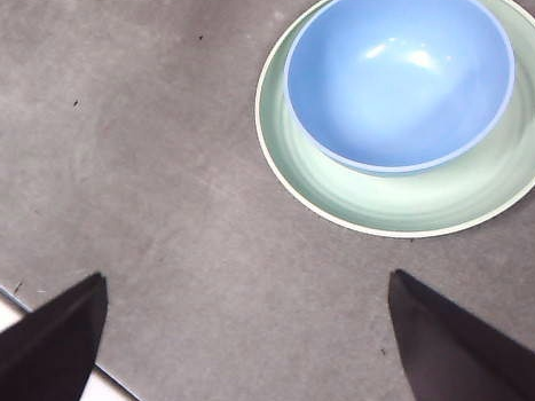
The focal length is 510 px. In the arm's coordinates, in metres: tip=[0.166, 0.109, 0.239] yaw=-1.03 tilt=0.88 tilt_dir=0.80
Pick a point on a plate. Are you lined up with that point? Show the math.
Plate: pixel (445, 201)
Spot straight below the gripper: (352, 374)
Gap right in the picture ≈ 0.068 m
Gap up in the picture ≈ 0.102 m
Picture right, in the arm's axes = (cos(yaw), sin(yaw)) = (cos(-1.03), sin(-1.03)) = (0.515, -0.857)
Picture up, in the arm's axes = (-sin(yaw), cos(yaw)) = (0.857, 0.515)
Move = gap right × picture right + gap up × picture up = 0.068 × (0.515, -0.857) + 0.102 × (0.857, 0.515) = (0.122, -0.006) m
Goal = tip + move = (0.166, 0.109) + (0.122, -0.006) = (0.288, 0.103) m
Distance to move = √(0.122² + (-0.006)²) = 0.122 m
Lined up (within 0.02 m)? 0.122 ≥ 0.02, so no
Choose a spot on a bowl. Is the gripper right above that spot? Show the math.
Bowl: pixel (399, 75)
Spot straight below the gripper: (352, 374)
Gap right in the picture ≈ 0.051 m
Gap up in the picture ≈ 0.204 m
Picture right, in the arm's axes = (cos(yaw), sin(yaw)) = (cos(-1.03), sin(-1.03)) = (0.515, -0.857)
Picture up, in the arm's axes = (-sin(yaw), cos(yaw)) = (0.857, 0.515)
Move = gap right × picture right + gap up × picture up = 0.051 × (0.515, -0.857) + 0.204 × (0.857, 0.515) = (0.201, 0.061) m
Goal = tip + move = (0.166, 0.109) + (0.201, 0.061) = (0.367, 0.170) m
Distance to move = √(0.201² + 0.061²) = 0.210 m
Lined up (within 0.02 m)? 0.210 ≥ 0.02, so no
